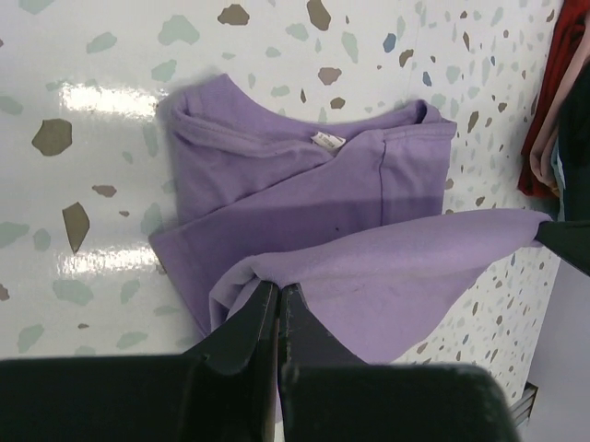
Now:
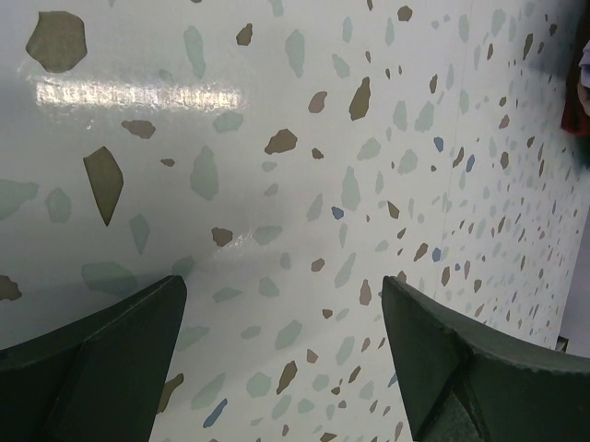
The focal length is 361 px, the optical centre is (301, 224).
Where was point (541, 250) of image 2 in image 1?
[499, 298]
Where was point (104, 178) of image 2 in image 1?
[76, 223]
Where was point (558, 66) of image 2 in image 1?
[510, 137]
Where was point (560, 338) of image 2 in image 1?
[529, 384]
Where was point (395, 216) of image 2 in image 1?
hidden
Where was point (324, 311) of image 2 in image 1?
hidden
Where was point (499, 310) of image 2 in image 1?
[446, 350]
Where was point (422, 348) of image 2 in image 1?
on the gripper
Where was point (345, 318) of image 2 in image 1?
hidden
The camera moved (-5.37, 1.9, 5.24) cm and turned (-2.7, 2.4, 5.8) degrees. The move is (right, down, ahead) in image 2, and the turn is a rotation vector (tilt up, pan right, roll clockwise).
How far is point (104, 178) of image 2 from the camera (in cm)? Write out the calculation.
Same point in image 1: (76, 223)
Lens distortion: small
Corrected for the turn = (76, 223) rotated by (2.7, -2.4, -5.8) degrees = (55, 230)
Disparity in y = 230 - 178 = 52 px
Pixels from centre = 230 - 224 = 6 px
Depth = (focal length * move down - pixels from centre * move ahead) / disparity = (361 * 1.9 - 6 * 5.24) / 52 = (685.9 - 31.44) / 52 = 654.46 / 52 = 12.6 cm
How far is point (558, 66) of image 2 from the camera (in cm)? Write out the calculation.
Same point in image 1: (510, 137)
Lens distortion: small
Corrected for the turn = (510, 137) rotated by (2.7, -2.4, -5.8) degrees = (482, 101)
Disparity in x = 482 - 558 = -76 px
Pixels from centre = 482 - 301 = 181 px
Depth = (focal length * move right - pixels from centre * move ahead) / disparity = (361 * (-5.37) - 181 * 5.24) / (-76) = (-1938.57 - 948.44) / (-76) = -2887.01 / (-76) = 38.0 cm
